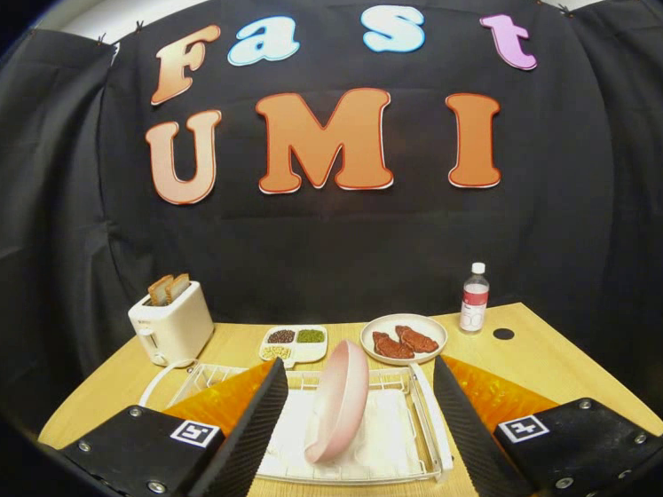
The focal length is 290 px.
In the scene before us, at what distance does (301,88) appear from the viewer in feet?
2.126

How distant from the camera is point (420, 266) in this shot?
0.740 meters

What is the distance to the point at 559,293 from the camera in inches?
27.73

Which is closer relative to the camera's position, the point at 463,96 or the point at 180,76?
the point at 463,96

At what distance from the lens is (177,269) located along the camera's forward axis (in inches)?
32.35

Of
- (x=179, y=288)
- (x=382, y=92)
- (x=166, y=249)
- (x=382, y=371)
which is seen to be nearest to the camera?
(x=382, y=371)

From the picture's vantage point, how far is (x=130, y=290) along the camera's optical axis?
82.4 centimetres

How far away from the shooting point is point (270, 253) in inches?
30.34

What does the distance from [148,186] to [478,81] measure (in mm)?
1030

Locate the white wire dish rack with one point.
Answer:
(433, 427)

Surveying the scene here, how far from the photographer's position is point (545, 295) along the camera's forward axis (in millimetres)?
718

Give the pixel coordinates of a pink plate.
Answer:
[340, 399]

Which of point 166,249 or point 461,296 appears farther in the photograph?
point 166,249

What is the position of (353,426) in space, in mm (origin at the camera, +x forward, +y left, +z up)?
(214, -16, -183)

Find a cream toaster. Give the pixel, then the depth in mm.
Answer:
(171,323), 498 mm

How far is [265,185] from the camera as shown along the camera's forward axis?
72.3cm

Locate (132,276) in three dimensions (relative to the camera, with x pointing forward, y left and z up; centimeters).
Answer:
(82.5, 68.5, -11.2)

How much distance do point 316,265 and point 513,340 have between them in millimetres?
536

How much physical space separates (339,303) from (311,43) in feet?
2.773

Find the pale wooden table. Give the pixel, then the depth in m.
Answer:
(553,365), 0.404 m

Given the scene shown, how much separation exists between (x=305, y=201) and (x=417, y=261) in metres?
0.341
